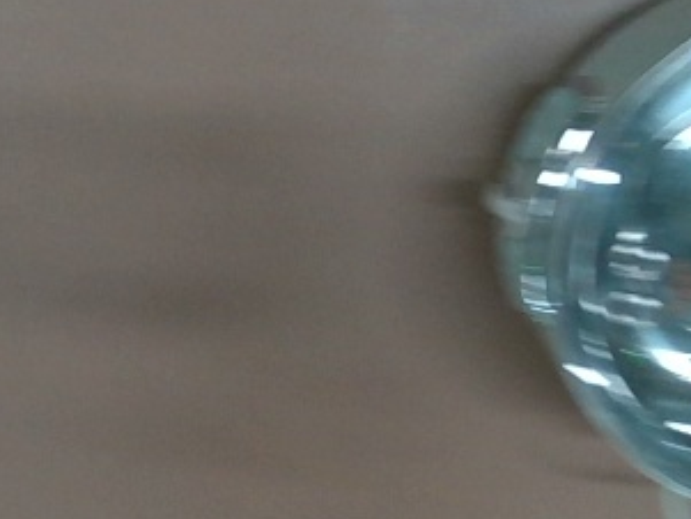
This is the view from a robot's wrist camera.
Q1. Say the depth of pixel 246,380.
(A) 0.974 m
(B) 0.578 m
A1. (B)

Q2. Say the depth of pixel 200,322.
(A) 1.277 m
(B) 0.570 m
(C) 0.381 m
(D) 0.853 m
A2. (B)

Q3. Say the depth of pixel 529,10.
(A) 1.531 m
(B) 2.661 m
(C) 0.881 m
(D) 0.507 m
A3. (D)

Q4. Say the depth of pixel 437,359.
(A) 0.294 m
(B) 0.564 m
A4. (B)

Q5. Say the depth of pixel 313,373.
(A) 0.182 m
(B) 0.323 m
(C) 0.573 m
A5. (C)

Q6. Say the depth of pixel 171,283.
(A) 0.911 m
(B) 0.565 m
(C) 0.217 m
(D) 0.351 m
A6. (B)

